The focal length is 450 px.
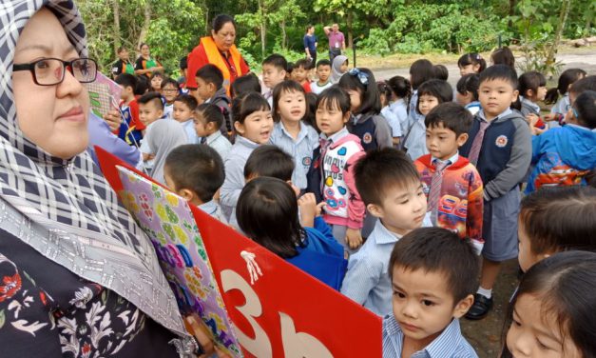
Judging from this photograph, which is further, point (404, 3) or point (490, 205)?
point (404, 3)

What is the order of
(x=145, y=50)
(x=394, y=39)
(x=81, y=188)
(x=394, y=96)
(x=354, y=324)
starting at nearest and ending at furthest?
(x=354, y=324), (x=81, y=188), (x=394, y=96), (x=145, y=50), (x=394, y=39)

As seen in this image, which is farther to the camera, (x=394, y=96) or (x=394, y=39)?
(x=394, y=39)

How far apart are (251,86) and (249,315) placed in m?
3.74

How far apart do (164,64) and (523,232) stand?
1612 centimetres

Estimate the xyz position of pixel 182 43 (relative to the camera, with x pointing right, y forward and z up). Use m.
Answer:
(-4.16, 16.33, 4.90)

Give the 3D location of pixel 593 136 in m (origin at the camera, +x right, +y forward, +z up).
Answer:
(2.07, 3.15, 0.30)

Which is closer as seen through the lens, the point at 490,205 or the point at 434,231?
the point at 434,231

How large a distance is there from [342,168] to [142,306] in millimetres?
2053

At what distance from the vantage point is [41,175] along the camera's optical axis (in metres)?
1.07

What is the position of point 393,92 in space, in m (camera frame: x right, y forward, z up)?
(1.13, 5.38, 1.03)

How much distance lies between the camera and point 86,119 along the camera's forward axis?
3.88 ft

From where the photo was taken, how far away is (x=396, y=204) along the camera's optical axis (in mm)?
2102

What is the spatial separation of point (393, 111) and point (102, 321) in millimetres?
4464

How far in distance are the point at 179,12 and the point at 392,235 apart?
15.5 m

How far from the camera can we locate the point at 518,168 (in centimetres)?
301

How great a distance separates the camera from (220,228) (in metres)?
1.22

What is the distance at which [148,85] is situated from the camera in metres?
7.39

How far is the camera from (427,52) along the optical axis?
58.6ft

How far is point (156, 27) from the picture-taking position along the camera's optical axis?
14.9 meters

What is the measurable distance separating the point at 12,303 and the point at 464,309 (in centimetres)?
136

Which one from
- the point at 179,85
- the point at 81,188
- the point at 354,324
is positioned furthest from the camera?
the point at 179,85

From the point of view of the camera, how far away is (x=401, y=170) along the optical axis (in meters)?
2.15
